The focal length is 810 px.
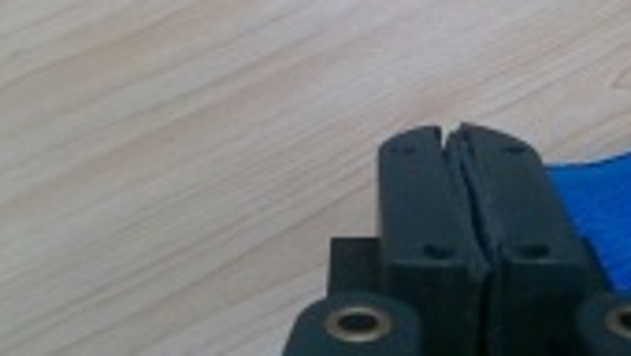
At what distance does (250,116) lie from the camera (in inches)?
8.68

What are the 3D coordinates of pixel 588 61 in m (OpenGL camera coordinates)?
(0.079, 0.034, -0.228)

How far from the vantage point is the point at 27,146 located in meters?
0.216

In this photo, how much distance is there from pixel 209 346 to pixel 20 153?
0.075 meters

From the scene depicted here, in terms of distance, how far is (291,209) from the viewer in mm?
205

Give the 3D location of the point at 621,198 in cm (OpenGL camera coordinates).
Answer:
(7.8, -0.5, -20.0)

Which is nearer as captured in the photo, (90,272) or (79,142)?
(90,272)

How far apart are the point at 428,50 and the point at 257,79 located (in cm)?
5.0

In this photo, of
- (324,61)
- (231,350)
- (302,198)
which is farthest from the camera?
(324,61)

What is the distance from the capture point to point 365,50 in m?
0.232

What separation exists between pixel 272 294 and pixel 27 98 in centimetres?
9.0

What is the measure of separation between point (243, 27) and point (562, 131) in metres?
0.096

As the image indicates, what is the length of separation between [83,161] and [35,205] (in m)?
0.016

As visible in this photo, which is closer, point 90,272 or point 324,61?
point 90,272

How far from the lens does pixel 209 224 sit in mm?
203

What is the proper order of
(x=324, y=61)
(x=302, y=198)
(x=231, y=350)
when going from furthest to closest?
(x=324, y=61) → (x=302, y=198) → (x=231, y=350)

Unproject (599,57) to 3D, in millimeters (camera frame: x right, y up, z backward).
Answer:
(83, 35, -229)

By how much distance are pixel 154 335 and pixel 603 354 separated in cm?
13.7

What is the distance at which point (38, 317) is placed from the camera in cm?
19.1

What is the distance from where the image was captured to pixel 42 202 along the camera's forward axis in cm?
20.7

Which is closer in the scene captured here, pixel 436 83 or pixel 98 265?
pixel 98 265

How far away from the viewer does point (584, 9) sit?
239 mm

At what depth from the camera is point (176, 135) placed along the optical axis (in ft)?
0.713
